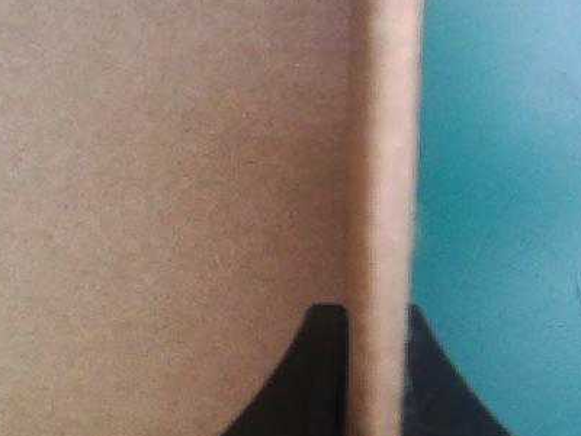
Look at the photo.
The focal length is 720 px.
How far is the surface at (462, 313) from me, looking through this camera (centimetres)? Tell me briefly.
Answer:
It's 17.5 centimetres away.
Is the camera more than 9 centimetres away from the surface at (18, 435)? Yes or no?
Answer:
yes
Guess how far the surface at (523, 416) is from the lens. I need it in centimetres. Tell me briefly.
Answer:
17.9 centimetres from the camera.
Out of the surface at (164, 218) and the surface at (286, 368), which is closer in? Tell me briefly.
Answer:
The surface at (286, 368), by the look of it.
What distance separates the surface at (164, 218) from the surface at (167, 321) (centimetres)? Tell me briefly.
Answer:
Just about 2.6 centimetres.
